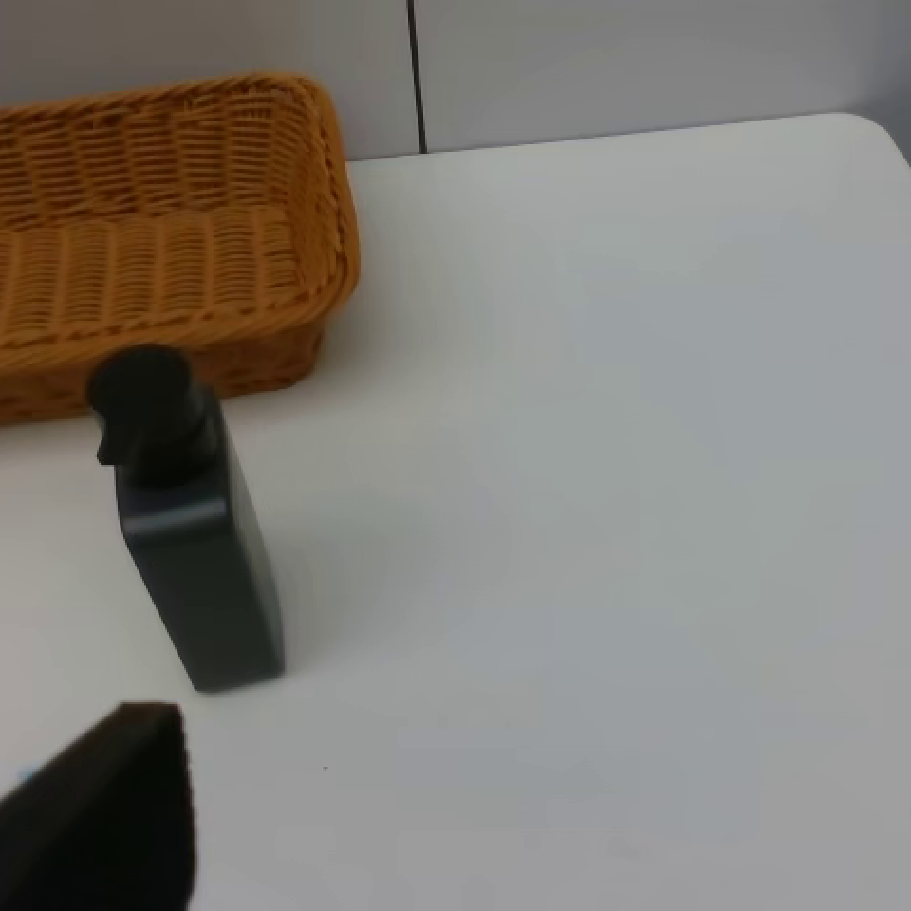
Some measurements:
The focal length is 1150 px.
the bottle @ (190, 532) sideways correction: 97mm to the left.
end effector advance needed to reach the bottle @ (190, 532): 220mm.
